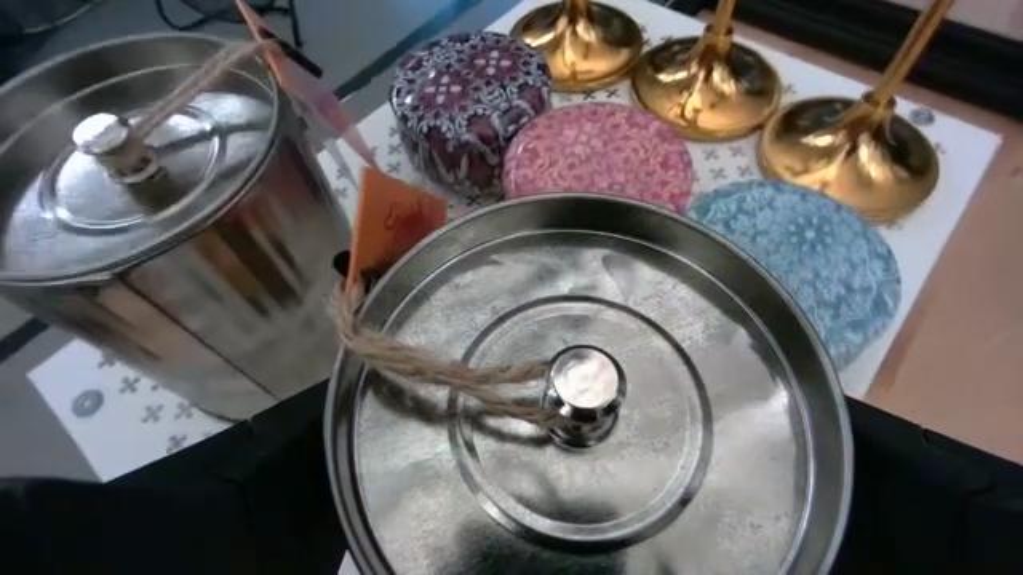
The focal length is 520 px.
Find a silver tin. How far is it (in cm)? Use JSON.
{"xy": [168, 254], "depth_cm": 10.1}
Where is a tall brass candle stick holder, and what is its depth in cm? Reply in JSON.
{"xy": [705, 80], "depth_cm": 22.1}
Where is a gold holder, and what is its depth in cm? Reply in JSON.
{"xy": [587, 37], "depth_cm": 24.0}
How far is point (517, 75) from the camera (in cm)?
18.9
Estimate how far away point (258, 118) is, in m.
0.12
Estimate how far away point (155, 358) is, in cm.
12.4
